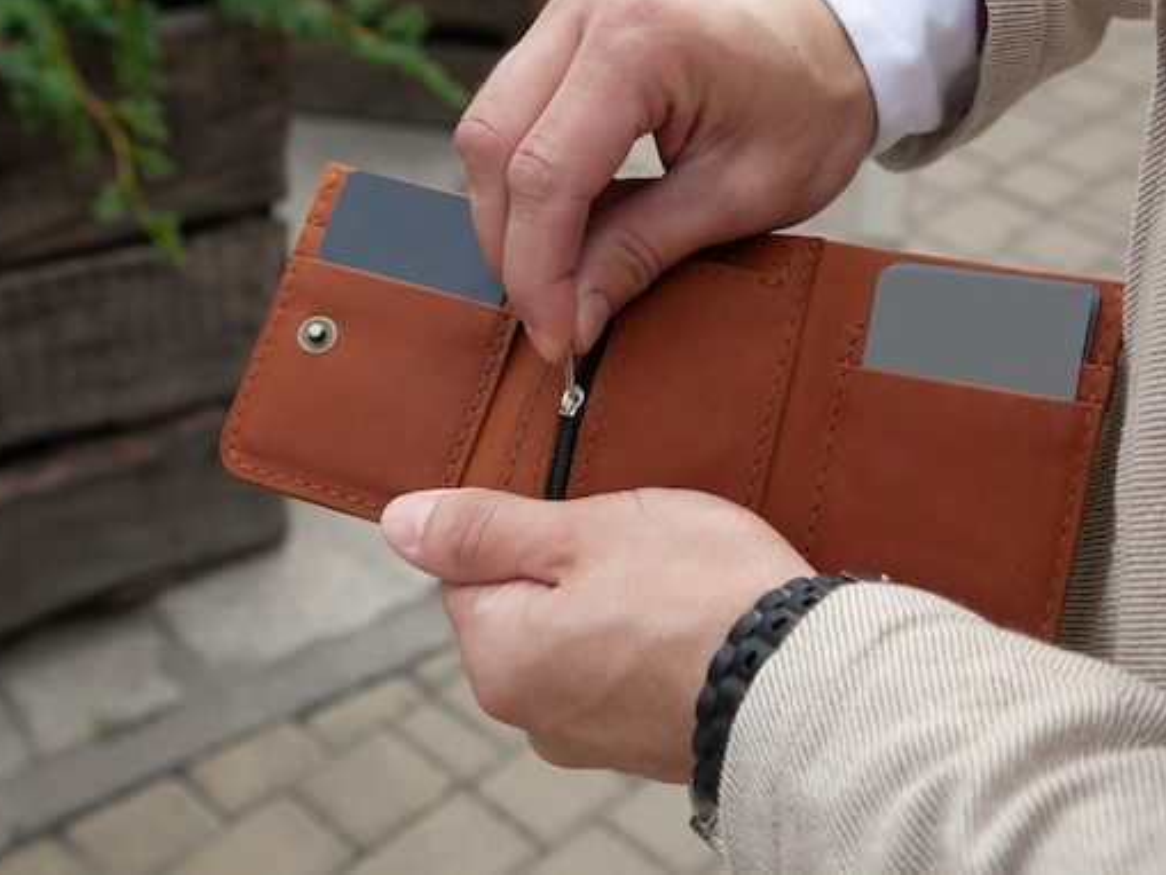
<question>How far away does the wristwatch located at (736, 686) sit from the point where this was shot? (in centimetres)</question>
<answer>54 cm.</answer>
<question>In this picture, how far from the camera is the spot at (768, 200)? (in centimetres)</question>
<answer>63 cm.</answer>
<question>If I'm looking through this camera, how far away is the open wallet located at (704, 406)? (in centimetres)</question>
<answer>62 cm.</answer>
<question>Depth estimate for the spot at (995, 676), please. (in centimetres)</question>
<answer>52 cm.</answer>
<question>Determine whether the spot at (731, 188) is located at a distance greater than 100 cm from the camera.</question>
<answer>No.</answer>
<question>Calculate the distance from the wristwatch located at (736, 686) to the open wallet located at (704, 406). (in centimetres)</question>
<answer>10 cm.</answer>
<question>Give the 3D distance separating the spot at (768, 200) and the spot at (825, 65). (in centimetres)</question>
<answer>4 cm.</answer>
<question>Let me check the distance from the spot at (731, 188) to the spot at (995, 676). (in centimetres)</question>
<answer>16 cm.</answer>
